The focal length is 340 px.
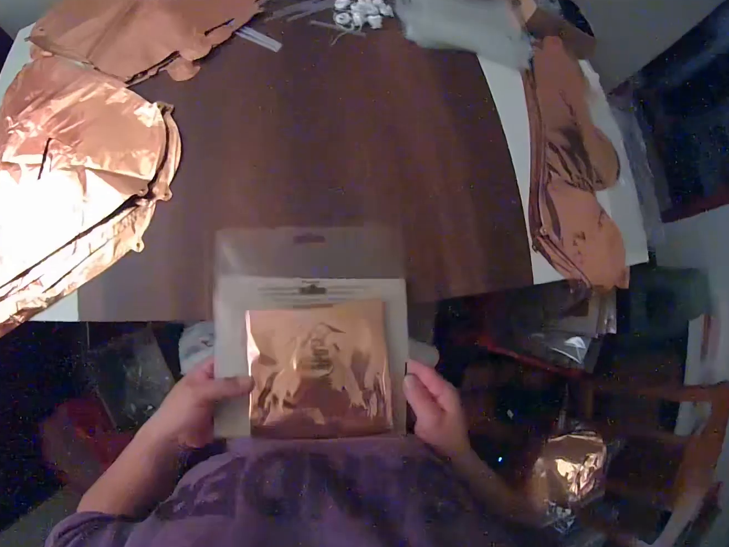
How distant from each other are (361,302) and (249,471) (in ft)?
0.653

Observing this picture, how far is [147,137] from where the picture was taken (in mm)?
309

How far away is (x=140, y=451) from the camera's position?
9.69 inches

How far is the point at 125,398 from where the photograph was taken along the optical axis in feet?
0.860

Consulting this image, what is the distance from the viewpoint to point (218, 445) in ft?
0.877

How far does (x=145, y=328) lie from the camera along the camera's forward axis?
289 mm

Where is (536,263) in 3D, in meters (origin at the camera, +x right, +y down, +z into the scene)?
(0.232, -0.010, 0.413)

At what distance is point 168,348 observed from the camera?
0.947ft

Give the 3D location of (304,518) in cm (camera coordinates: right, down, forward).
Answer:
(-4.2, 22.3, 24.6)

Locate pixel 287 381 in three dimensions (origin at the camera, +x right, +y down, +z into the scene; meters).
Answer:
(-0.070, 0.103, 0.306)

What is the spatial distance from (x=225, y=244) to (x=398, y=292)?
0.187 m

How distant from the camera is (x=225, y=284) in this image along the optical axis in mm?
318

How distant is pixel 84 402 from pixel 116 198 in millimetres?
232

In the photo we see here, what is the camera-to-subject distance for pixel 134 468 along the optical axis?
238mm

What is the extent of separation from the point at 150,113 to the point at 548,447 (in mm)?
1148

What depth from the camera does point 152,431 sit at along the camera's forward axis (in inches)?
10.02
